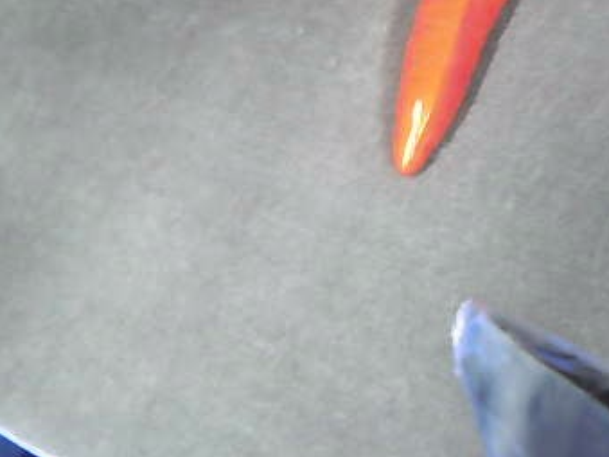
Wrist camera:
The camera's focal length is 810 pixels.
### Test item: indicate whether the carrot at (462, 11) is located left or right of the gripper.
Right.

### Along the approach direction, how far must the gripper still advance to reach the carrot at (462, 11)?
Roughly 231 millimetres.

### For the gripper to line up with the carrot at (462, 11), what vertical move in the gripper frame is needed?
Up: 10 millimetres.

